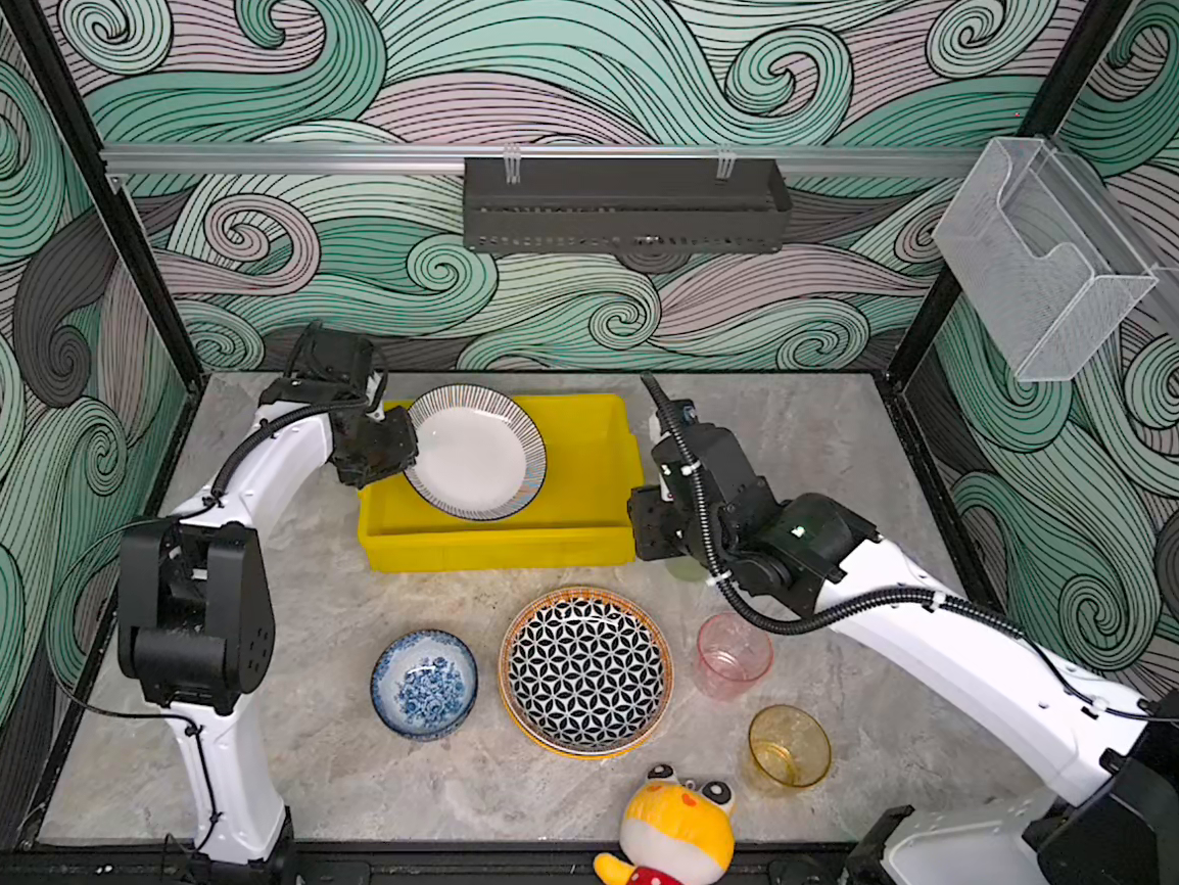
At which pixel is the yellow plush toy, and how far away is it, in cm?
(678, 834), 71.8 cm
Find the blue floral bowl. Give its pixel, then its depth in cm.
(425, 684), 85.5 cm
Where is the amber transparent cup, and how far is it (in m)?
(788, 750), 0.837 m
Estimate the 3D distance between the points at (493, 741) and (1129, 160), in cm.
96.0
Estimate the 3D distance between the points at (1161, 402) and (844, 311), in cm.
47.1
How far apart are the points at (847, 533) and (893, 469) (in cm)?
67.3
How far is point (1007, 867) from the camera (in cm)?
51.5
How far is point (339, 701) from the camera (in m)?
0.890
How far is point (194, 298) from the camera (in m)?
1.161
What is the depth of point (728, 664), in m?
0.914
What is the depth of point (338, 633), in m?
0.945
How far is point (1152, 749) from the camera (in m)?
0.449
